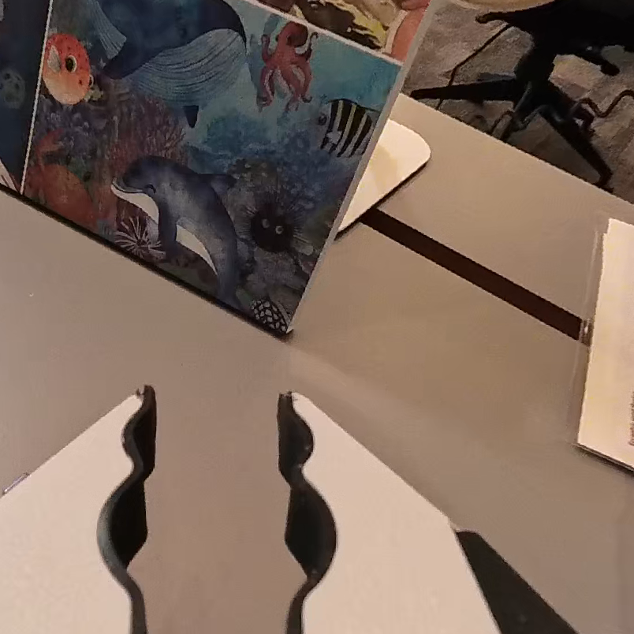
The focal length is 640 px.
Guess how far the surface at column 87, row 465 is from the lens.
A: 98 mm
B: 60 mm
A: 98 mm
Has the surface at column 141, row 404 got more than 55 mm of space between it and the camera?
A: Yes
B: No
A: Yes
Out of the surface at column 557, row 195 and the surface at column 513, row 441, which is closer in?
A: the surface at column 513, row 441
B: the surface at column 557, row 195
A: the surface at column 513, row 441
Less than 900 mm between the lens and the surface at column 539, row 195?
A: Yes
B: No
A: Yes
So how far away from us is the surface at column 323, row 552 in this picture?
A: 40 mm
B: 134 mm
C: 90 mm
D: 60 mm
C: 90 mm
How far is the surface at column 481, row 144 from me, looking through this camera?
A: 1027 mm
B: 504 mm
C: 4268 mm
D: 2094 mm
B: 504 mm
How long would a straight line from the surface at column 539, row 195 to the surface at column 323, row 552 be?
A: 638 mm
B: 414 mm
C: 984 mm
B: 414 mm
